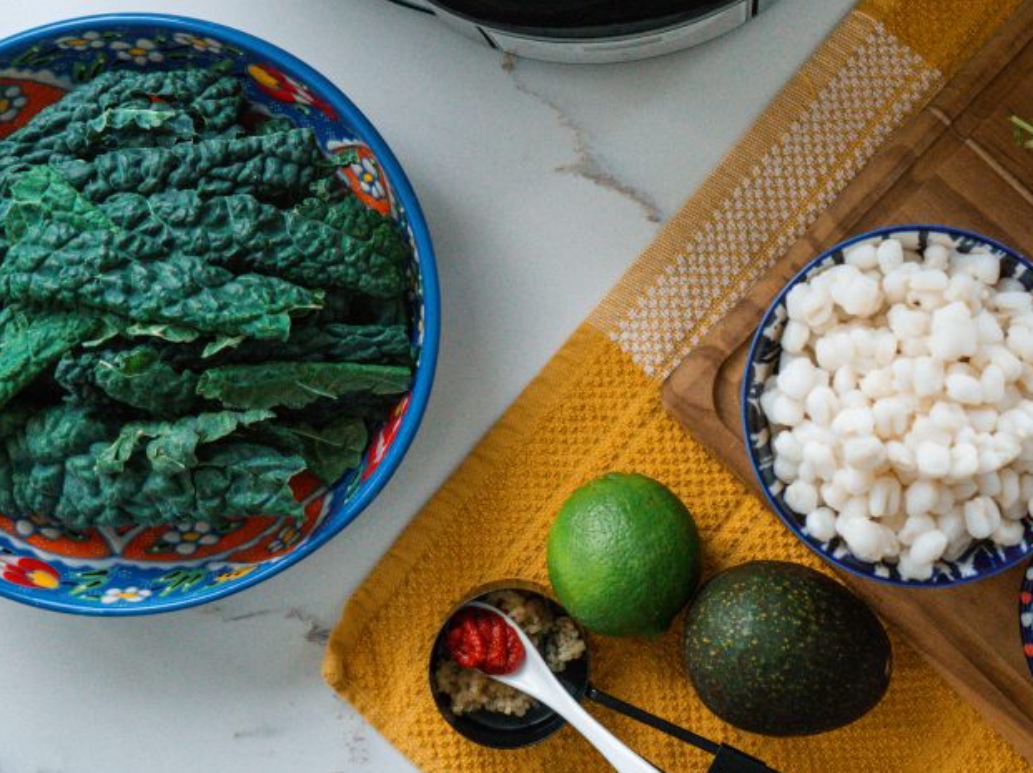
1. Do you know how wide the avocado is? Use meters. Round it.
Approx. 0.07 meters.
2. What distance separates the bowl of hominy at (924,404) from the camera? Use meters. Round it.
Approx. 0.75 meters.
